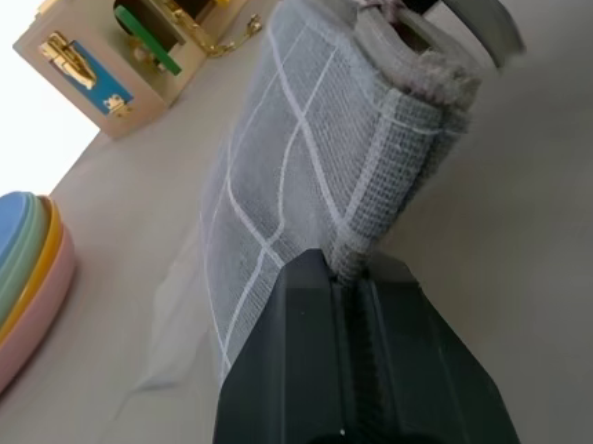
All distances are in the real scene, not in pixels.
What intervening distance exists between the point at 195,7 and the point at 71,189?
0.22m

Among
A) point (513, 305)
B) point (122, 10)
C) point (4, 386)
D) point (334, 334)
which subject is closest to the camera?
point (334, 334)

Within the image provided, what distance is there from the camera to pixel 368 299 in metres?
0.07

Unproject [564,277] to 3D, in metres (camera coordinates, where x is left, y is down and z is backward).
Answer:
(-0.069, 0.015, -0.142)

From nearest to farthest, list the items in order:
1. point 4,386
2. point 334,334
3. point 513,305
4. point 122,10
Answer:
point 334,334
point 513,305
point 4,386
point 122,10

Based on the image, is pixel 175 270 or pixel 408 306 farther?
pixel 175 270

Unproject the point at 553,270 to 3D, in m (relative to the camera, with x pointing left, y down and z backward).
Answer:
(-0.068, 0.013, -0.145)

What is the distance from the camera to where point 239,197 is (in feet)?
0.49

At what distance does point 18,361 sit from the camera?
0.30 meters

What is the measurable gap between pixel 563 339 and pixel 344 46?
0.09 meters

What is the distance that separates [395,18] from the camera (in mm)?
101

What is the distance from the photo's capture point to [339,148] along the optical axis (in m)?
0.09

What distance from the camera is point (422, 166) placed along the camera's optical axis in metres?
0.07

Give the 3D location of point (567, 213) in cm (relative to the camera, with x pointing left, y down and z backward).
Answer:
(-7.6, -0.2, -15.4)

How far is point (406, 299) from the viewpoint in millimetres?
73

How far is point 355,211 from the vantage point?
0.08 m

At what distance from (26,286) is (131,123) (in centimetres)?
28.4

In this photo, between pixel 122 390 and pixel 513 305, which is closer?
pixel 513 305

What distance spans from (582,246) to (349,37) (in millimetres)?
88

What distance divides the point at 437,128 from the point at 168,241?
0.26 meters

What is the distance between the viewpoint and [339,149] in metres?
0.09

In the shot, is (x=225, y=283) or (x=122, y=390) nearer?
(x=225, y=283)

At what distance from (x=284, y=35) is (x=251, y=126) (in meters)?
0.03
